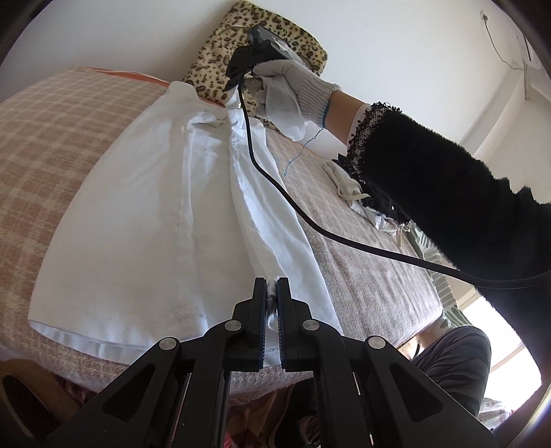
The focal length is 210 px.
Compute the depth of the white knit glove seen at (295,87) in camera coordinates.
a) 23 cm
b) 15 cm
a) 23 cm

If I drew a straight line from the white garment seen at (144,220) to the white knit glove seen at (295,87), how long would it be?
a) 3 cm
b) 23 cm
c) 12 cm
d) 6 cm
b) 23 cm

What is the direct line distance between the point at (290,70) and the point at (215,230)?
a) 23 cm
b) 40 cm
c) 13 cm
a) 23 cm

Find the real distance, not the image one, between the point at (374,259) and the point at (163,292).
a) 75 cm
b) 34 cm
b) 34 cm

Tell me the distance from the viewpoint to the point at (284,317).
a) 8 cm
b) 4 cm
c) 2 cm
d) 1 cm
a) 8 cm

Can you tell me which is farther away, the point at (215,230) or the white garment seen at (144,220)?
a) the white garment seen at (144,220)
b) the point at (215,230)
b) the point at (215,230)

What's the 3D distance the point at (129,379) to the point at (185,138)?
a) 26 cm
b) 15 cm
a) 26 cm

